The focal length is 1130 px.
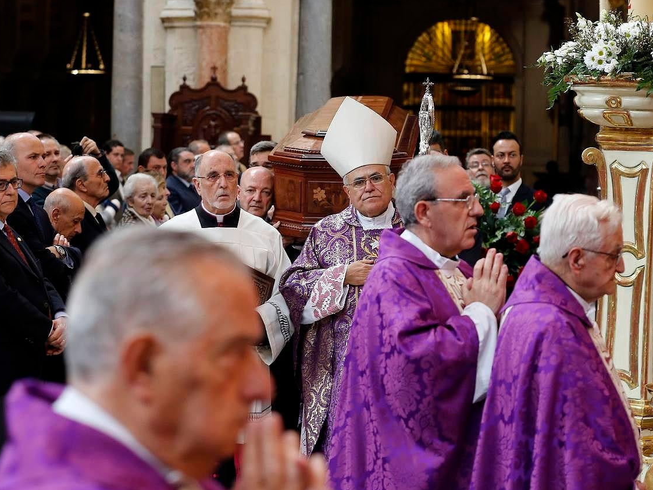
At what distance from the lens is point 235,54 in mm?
12309

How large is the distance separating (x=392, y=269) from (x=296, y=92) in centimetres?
992

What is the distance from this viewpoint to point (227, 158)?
16.9 feet

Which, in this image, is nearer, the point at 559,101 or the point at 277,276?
the point at 277,276

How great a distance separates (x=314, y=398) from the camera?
15.2 feet

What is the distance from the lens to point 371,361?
3.25 metres

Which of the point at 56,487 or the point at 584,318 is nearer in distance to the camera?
the point at 56,487

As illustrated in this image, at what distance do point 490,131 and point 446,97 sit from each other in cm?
113

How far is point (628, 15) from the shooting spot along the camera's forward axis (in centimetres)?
425

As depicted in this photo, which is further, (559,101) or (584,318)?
(559,101)

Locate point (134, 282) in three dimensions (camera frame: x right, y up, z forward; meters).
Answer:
(-0.23, -0.04, 1.34)

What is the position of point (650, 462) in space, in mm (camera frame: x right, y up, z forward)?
(1191, -801, 4163)

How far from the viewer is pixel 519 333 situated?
291 cm

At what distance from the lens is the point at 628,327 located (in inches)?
172

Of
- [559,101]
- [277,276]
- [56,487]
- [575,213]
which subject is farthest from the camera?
[559,101]

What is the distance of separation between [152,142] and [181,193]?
111 inches

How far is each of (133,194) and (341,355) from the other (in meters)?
2.48

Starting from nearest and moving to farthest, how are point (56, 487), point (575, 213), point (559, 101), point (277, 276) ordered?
point (56, 487) → point (575, 213) → point (277, 276) → point (559, 101)

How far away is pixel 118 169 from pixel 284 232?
4180mm

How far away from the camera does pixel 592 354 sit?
286cm

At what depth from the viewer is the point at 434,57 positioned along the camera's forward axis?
21.7 m

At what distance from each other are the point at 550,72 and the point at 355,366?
5.46ft

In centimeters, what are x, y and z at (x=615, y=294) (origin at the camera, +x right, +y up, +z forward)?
(112, -19, 437)
